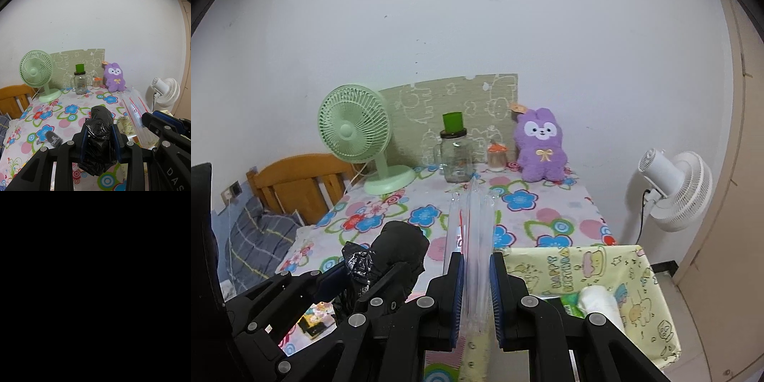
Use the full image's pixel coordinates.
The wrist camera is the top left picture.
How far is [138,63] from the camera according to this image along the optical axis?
2.204 ft

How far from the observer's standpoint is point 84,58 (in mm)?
611

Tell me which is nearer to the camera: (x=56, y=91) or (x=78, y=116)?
(x=78, y=116)

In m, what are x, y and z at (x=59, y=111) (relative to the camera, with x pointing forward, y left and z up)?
(0.419, 0.178, -0.079)

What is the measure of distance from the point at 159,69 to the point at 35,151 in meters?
1.081

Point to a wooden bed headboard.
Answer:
[9,100]

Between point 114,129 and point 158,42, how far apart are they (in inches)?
36.27

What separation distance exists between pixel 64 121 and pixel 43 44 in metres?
0.566

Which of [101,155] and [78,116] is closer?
[101,155]

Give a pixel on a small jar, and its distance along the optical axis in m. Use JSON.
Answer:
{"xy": [96, 83], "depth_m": 0.618}

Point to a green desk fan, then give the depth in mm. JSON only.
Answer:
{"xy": [37, 73], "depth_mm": 388}

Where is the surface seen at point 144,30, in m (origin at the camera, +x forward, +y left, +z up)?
(0.534, -0.395, 0.559)

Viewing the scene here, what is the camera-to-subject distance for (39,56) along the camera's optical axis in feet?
1.174

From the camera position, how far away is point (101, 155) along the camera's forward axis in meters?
0.083

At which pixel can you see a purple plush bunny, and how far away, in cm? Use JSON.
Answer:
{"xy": [114, 78], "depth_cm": 57.3}

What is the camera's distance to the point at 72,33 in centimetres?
51.0

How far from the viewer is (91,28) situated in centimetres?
51.1

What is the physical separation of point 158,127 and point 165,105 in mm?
739

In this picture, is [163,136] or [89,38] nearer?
[163,136]

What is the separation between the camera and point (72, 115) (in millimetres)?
392

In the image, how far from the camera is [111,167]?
0.603ft

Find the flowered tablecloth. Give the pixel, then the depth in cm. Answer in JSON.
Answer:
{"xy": [69, 117], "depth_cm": 38.0}
